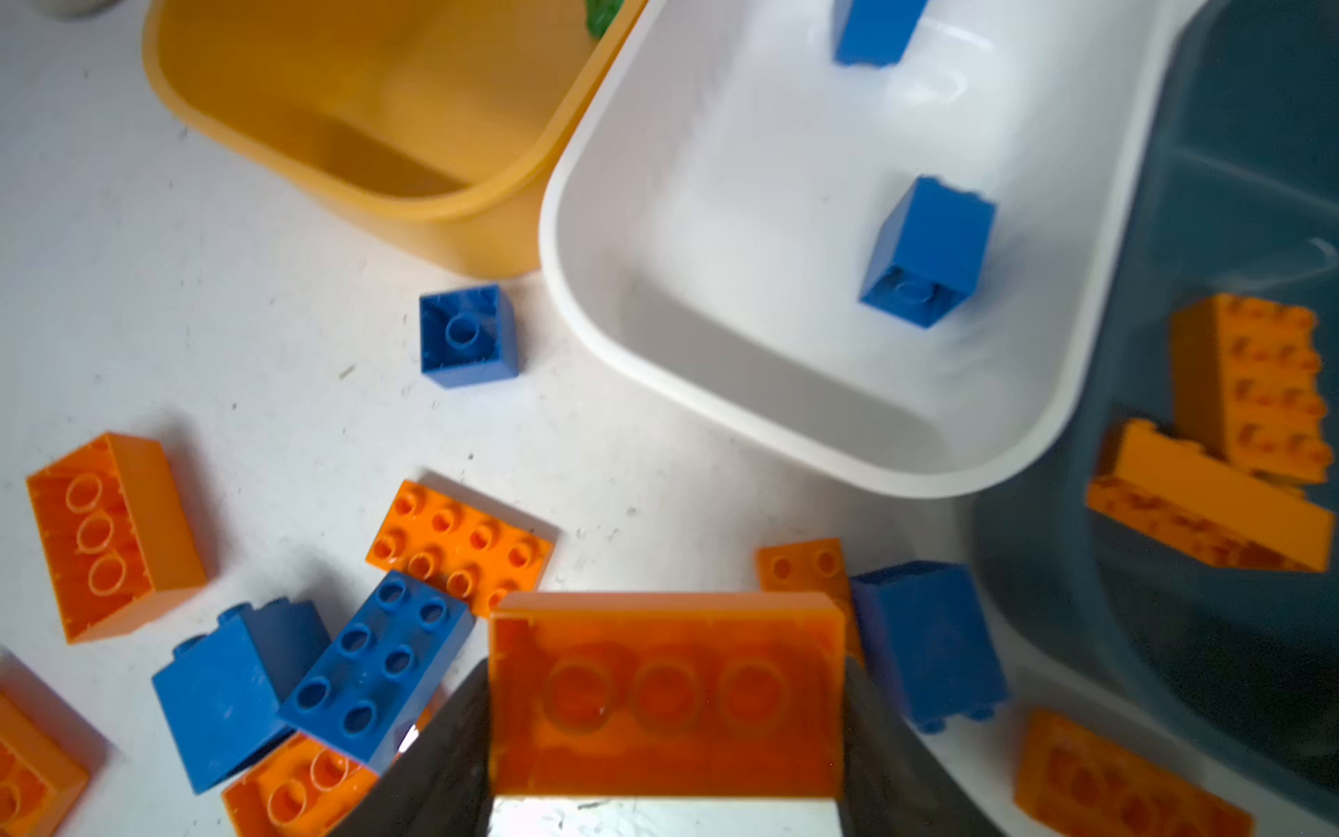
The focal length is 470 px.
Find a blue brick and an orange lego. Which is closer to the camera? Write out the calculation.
Blue brick: pixel (234, 669), depth ≈ 14.9 cm
Orange lego: pixel (657, 692), depth ≈ 8.5 cm
Comparison: 8.5 < 14.9
Answer: orange lego
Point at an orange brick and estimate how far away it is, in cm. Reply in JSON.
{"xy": [439, 538], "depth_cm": 17.7}
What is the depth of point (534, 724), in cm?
8.4
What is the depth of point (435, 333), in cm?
18.6
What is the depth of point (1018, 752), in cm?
16.6
